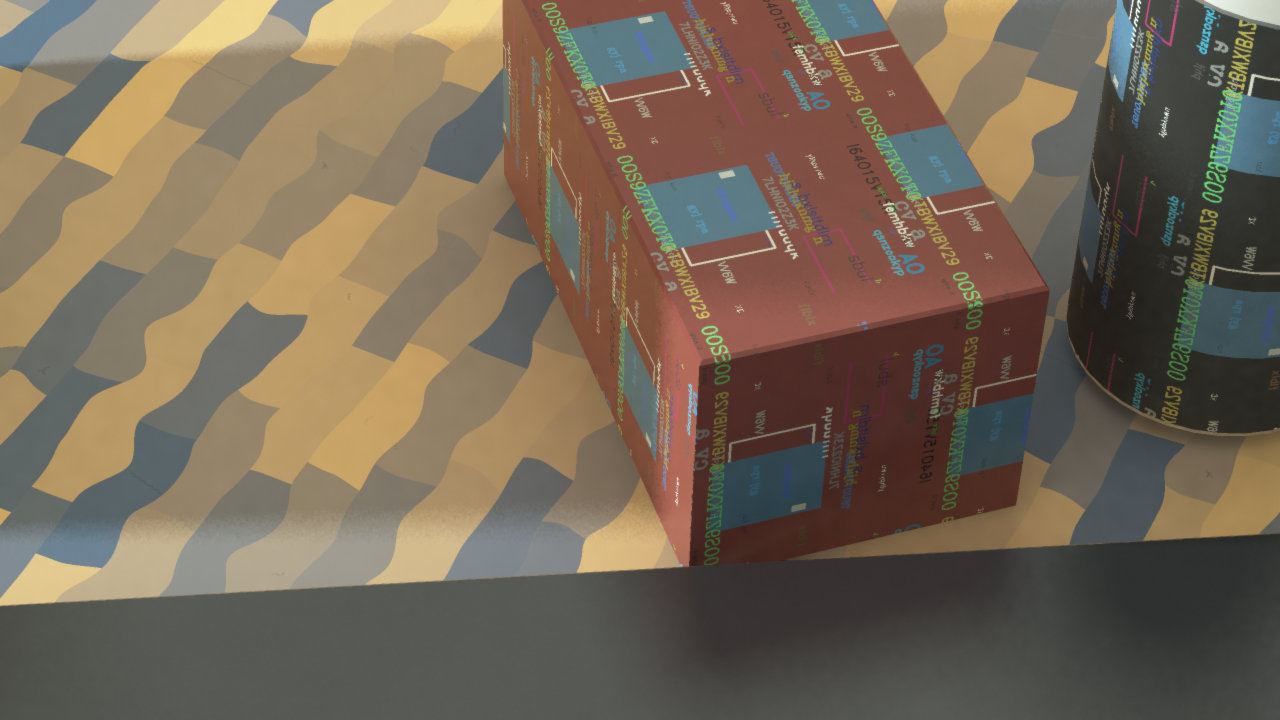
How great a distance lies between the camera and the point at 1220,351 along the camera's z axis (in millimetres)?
679

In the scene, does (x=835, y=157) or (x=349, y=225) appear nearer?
(x=835, y=157)

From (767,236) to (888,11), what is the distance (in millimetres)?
175

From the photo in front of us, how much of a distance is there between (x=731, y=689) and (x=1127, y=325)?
12.7cm

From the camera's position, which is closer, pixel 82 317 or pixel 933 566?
pixel 933 566

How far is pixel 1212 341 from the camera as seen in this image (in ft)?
2.221

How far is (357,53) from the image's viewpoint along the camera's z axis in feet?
2.591

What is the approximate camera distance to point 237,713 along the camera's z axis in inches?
24.57

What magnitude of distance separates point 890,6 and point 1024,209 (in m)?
0.082

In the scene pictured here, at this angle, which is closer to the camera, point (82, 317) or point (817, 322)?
point (817, 322)

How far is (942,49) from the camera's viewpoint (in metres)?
0.796

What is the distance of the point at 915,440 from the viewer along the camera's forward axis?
658 millimetres

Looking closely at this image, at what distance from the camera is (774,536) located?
0.665 metres

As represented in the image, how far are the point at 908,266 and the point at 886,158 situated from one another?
1.31 inches

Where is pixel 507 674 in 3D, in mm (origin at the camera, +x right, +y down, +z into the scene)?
(-26, 63, 633)

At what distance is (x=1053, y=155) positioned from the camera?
0.768m

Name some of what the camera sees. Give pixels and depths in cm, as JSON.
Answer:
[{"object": "box", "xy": [773, 267], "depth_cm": 64.1}]

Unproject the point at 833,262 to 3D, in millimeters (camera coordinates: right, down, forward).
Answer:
(39, -20, 642)
